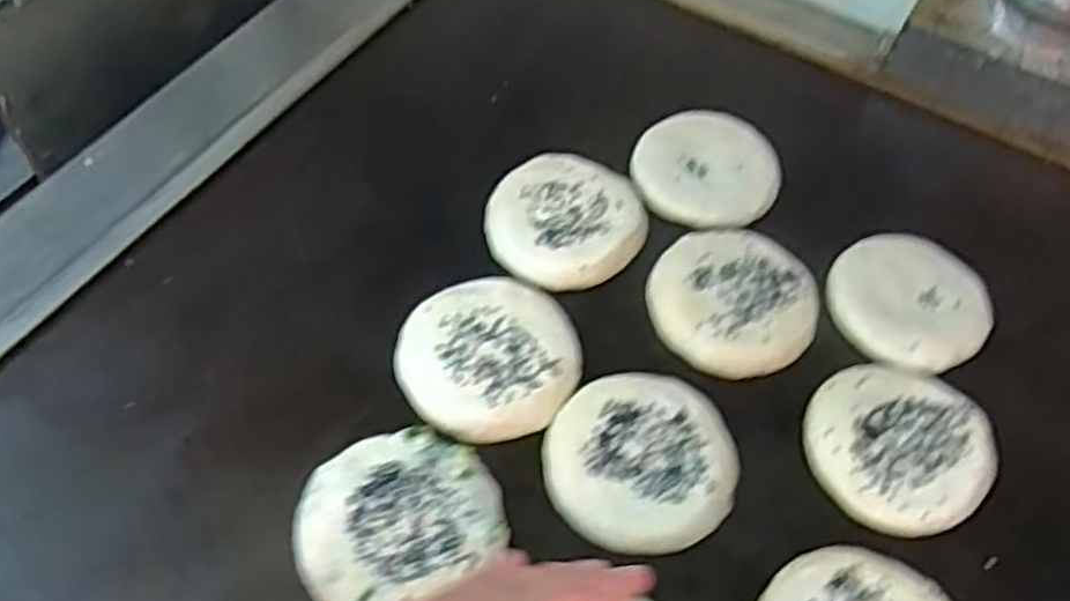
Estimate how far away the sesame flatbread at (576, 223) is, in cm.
62.1
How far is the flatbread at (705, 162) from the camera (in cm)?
66.2
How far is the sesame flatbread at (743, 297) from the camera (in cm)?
59.7
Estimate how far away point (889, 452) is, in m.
0.531
